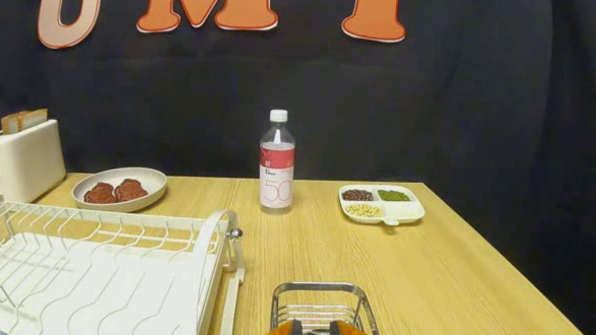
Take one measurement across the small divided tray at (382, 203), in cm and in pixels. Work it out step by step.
True size: about 14.5 cm
Edges: (340, 205), (421, 205)
Size in the image = 421 - 340 = 81 px
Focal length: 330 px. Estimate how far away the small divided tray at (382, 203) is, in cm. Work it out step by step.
Depth = focal length * true size / size in the image = 330 * 14.5 / 81 = 59.1 cm
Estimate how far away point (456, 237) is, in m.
0.512
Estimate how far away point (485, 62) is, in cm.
68.0
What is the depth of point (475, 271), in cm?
40.6
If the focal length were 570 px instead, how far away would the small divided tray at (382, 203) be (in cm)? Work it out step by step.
Depth = focal length * true size / size in the image = 570 * 14.5 / 81 = 102.0 cm
